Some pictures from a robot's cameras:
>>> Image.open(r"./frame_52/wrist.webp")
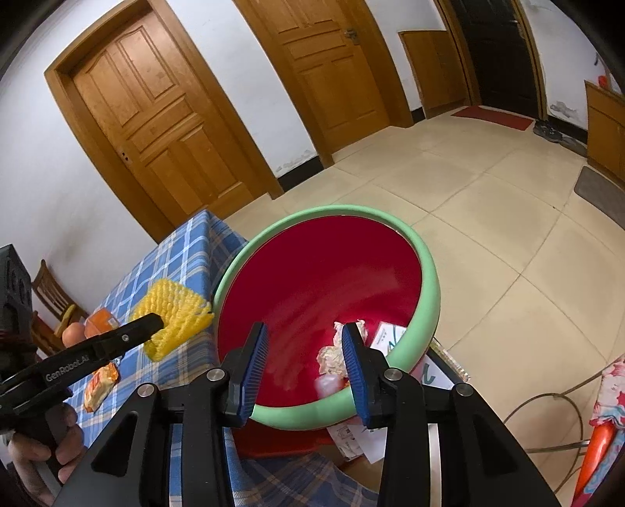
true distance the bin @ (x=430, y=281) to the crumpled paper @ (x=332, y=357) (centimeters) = 27.1
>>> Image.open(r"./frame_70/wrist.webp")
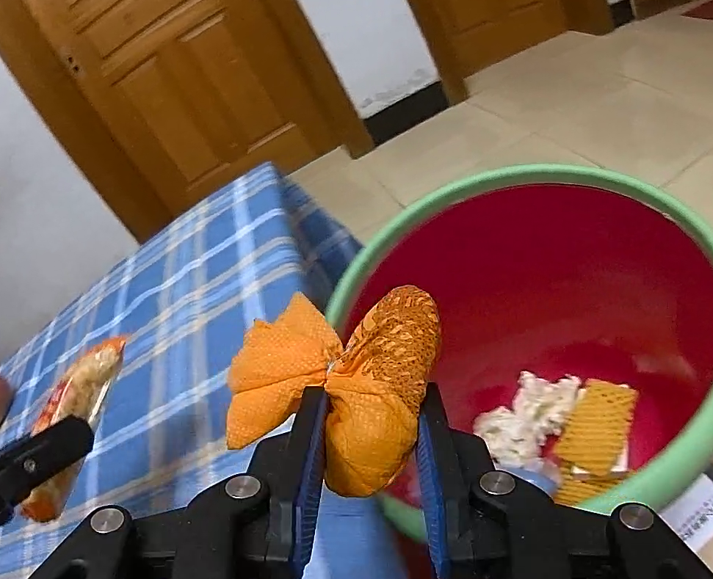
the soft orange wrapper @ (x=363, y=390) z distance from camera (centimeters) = 10.7
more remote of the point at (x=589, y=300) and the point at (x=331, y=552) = point at (x=589, y=300)
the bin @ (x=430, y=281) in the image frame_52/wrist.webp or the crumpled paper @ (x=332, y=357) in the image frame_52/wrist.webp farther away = crumpled paper
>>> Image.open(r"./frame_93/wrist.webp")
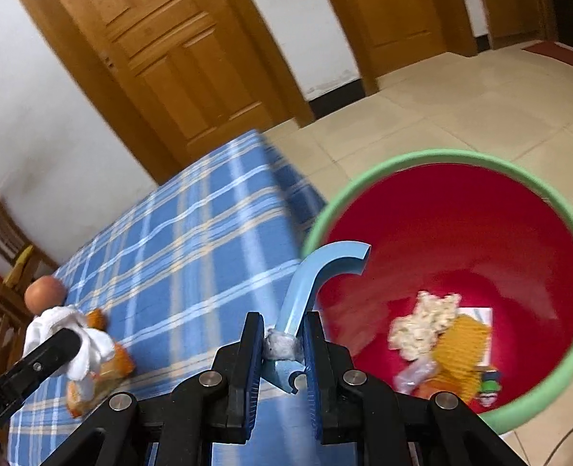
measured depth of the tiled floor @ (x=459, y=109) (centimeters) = 116.8
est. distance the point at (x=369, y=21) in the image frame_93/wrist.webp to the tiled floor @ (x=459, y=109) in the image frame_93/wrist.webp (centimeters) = 84.4
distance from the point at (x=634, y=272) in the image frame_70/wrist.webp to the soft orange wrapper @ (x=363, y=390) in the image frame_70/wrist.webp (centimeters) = 25.5
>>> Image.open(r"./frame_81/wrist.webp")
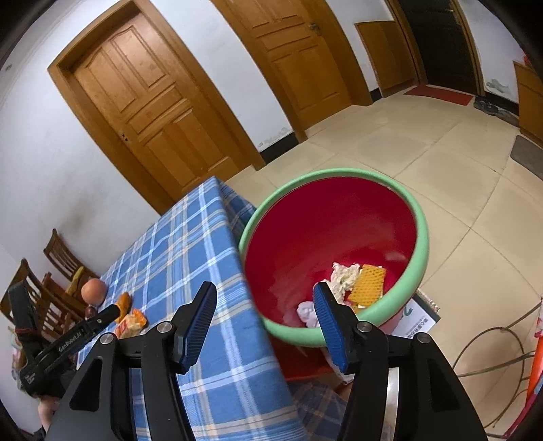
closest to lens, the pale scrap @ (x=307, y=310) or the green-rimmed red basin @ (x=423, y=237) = green-rimmed red basin
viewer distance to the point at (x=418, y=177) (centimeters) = 84.8
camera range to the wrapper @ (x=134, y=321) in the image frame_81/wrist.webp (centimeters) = 24.7
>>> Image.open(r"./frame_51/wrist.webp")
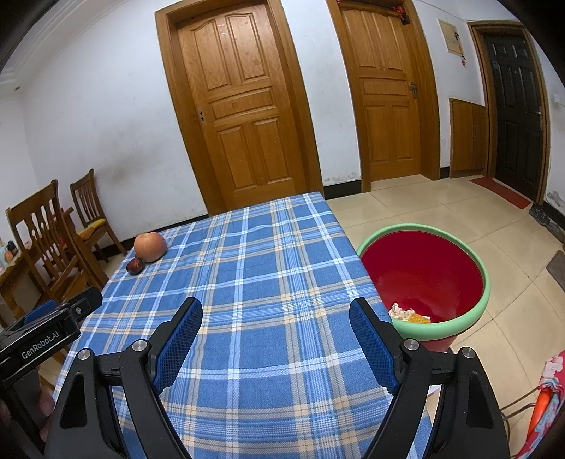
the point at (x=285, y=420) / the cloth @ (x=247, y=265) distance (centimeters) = 24.9
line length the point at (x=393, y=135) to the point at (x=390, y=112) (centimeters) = 23.4
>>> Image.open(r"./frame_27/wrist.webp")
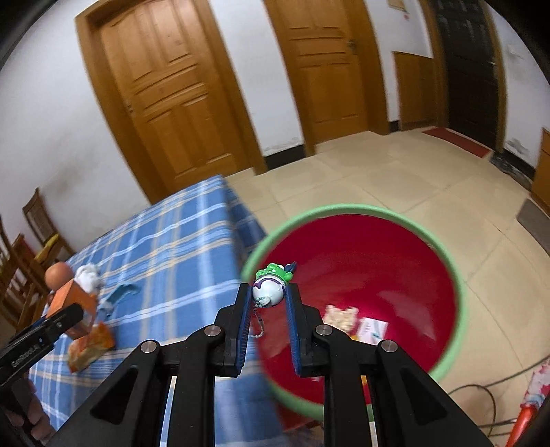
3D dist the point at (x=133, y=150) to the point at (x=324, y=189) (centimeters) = 144.0
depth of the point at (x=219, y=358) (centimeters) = 6.5
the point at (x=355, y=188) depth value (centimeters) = 120.8
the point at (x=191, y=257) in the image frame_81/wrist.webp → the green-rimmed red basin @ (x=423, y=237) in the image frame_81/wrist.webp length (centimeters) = 29.5
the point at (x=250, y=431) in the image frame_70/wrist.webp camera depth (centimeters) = 11.6
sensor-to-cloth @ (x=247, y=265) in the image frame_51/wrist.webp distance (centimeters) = 35.8
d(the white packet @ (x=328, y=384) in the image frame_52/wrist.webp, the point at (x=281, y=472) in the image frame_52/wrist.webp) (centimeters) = 17.3
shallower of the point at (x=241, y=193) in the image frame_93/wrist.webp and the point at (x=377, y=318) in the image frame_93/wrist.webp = point at (x=241, y=193) in the image frame_93/wrist.webp
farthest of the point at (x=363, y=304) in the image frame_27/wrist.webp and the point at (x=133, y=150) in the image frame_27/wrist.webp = point at (x=133, y=150) in the image frame_27/wrist.webp
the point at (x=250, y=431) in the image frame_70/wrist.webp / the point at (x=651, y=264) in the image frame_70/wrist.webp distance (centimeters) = 26.4
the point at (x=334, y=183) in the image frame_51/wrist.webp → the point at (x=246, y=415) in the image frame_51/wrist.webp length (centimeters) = 178.5
